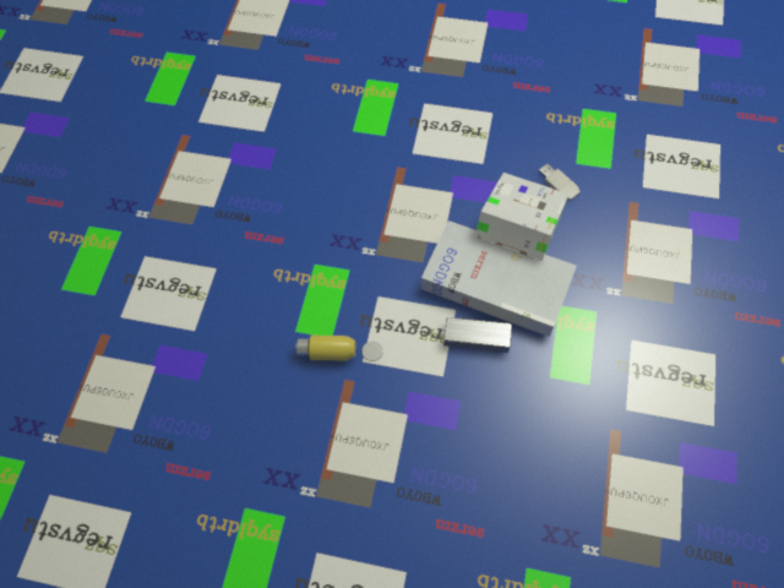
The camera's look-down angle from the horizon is 64°.
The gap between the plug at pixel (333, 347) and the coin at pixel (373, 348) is 0.6 centimeters.
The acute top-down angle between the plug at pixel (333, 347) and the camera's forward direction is 83°.
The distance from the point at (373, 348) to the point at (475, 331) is 9.5 centimeters.
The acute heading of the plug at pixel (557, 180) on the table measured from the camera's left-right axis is 51°.
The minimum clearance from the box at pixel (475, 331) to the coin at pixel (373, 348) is 5.6 centimeters.
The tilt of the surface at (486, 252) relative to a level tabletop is 0°.
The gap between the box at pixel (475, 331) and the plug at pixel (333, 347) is 8.0 centimeters.
